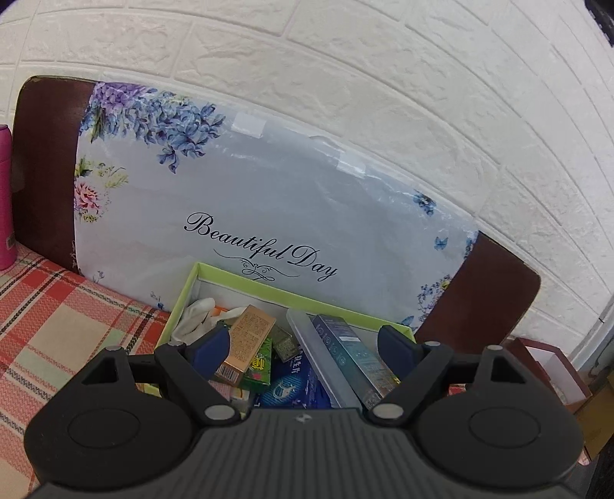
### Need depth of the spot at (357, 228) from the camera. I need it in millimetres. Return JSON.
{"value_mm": 296}

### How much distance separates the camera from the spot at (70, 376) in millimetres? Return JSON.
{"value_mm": 196}

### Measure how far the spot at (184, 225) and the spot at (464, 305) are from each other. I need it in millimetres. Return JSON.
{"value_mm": 381}

